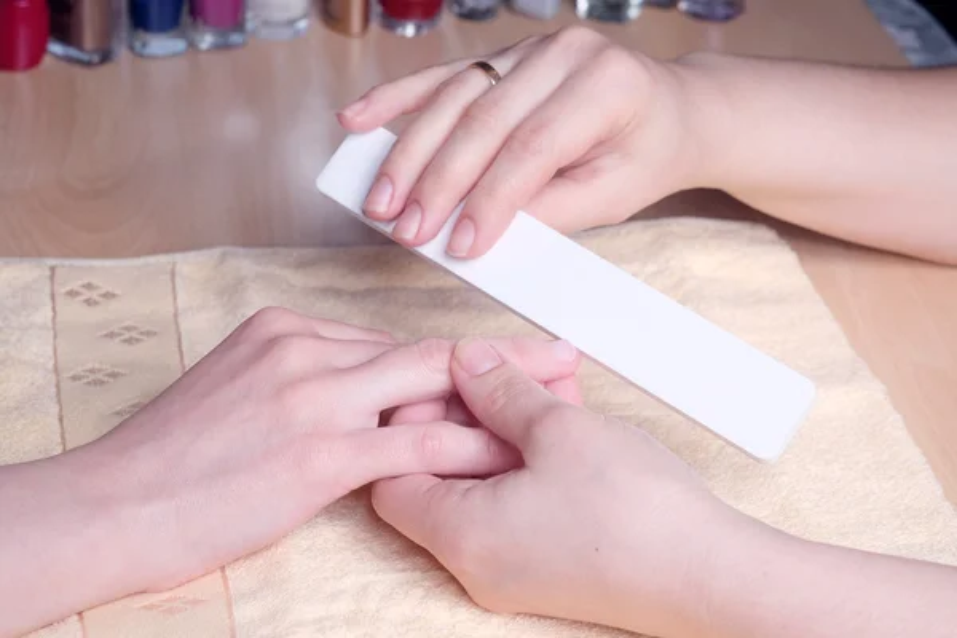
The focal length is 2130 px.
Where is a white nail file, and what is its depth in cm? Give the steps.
Location: (608, 316)
Edges: (330, 163), (799, 421)
Apparent size = sqrt((799 - 330)**2 + (421 - 163)**2) = 535 px
True size ~ 17.0 cm
Depth = focal length * true size / apparent size = 2130 * 17.0 / 535 = 67.7 cm
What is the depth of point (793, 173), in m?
0.81
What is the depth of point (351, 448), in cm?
65.4
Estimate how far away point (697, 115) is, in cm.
78.6
